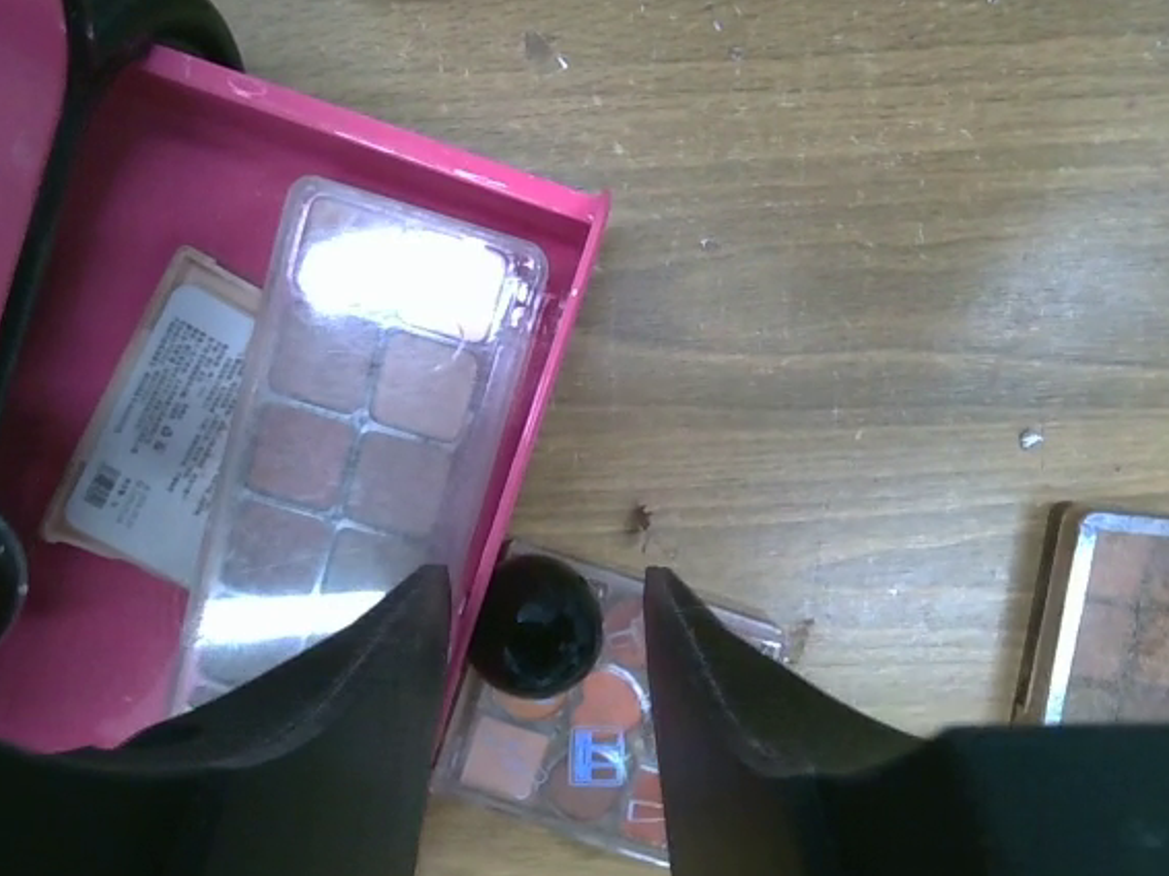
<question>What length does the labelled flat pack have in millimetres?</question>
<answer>67mm</answer>
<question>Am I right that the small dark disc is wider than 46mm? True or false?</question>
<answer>false</answer>
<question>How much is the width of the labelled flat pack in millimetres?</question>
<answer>26mm</answer>
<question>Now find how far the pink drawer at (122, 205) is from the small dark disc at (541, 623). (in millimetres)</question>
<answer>122mm</answer>
